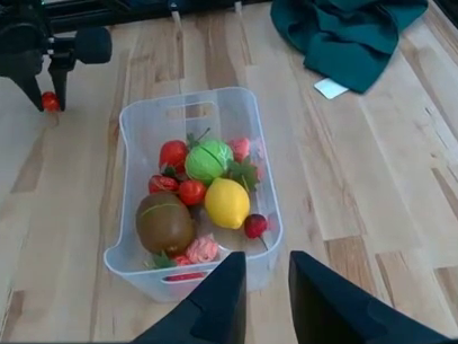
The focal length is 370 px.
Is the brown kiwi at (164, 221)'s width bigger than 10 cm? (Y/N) N
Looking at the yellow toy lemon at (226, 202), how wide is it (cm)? 4.5 cm
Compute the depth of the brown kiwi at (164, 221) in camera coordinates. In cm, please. 33.0 cm
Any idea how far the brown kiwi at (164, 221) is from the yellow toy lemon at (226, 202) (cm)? 6.0 cm
